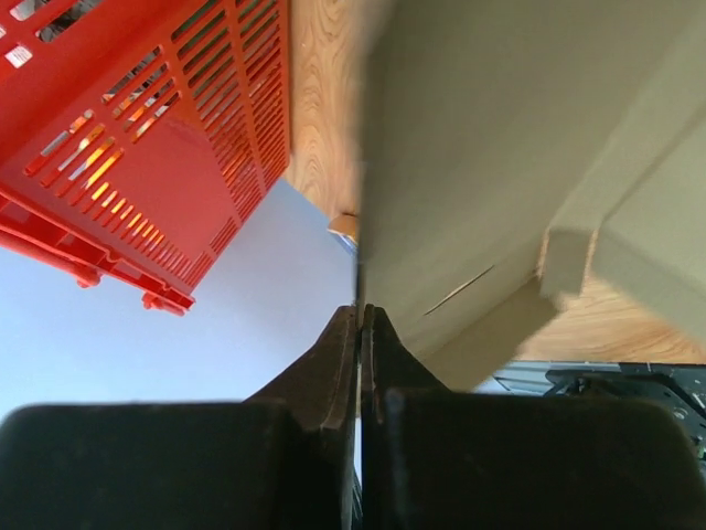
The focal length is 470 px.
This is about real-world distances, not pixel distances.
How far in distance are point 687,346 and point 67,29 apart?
1.408 ft

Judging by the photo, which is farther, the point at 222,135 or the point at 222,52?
the point at 222,135

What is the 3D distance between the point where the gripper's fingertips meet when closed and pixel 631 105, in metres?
0.17

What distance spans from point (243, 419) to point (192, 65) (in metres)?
0.30

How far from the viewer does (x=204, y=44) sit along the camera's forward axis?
0.914 ft

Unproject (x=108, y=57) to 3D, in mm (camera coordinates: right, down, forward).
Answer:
(-115, -97, 222)

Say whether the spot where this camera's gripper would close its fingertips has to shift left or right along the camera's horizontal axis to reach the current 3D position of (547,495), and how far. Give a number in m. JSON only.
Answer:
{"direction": "right", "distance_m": 0.016}

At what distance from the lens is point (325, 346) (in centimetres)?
10.7

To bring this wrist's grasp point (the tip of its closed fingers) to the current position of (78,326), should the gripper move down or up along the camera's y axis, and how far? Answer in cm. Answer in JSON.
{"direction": "down", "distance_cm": 7.6}

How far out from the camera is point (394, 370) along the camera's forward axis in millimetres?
92

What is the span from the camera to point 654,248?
26.8cm

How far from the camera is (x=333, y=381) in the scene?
0.09 m

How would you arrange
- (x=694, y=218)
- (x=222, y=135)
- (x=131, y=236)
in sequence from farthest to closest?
1. (x=222, y=135)
2. (x=131, y=236)
3. (x=694, y=218)

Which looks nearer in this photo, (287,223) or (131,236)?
(131,236)

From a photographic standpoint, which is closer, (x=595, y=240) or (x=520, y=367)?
(x=595, y=240)

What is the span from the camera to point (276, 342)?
2.439ft

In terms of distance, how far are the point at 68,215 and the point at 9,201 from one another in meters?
0.06

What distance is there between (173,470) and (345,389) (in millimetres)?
54

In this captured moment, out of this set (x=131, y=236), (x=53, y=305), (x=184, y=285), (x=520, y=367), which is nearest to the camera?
(x=131, y=236)

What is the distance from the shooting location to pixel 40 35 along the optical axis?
234 millimetres

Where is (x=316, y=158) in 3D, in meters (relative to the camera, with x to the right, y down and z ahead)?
(-0.045, -0.129, 0.576)

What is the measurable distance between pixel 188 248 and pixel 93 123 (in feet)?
0.83

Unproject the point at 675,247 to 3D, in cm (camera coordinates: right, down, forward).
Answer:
(17.8, -0.9, 25.6)

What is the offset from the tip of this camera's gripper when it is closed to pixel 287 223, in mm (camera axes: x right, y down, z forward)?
(-103, -85, 629)

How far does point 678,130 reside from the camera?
20.5 cm

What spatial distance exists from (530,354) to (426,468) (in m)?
0.60

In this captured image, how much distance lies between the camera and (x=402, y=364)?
9.5 cm
